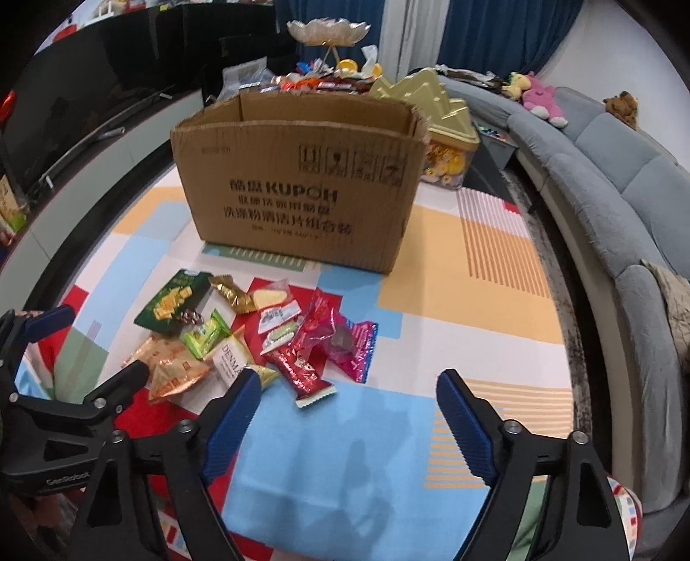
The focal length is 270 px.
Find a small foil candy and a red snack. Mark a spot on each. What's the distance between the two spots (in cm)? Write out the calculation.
Small foil candy: pixel (233, 294), depth ≈ 23.7 cm
Red snack: pixel (310, 388), depth ≈ 19.2 cm
Offset across the image ≈ 10.8 cm
Depth offset = 23.7 - 19.2 = 4.5 cm
Straight-line distance = √(offset across the image² + depth offset²) = √(10.8² + 4.5²) = 11.7 cm
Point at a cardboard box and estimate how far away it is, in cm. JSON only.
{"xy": [312, 176], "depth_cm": 19.0}
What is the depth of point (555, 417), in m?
0.196
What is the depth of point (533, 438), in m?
0.058
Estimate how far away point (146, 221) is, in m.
0.315
